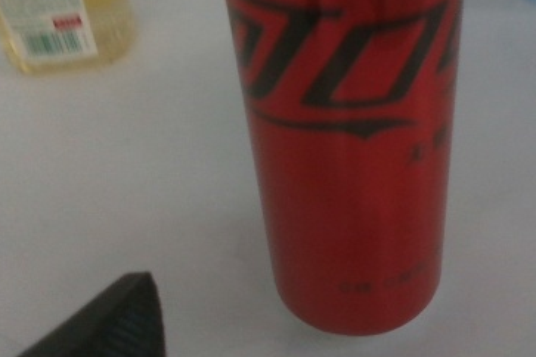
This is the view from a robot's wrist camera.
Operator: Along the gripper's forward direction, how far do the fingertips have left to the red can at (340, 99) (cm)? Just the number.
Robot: 3.9
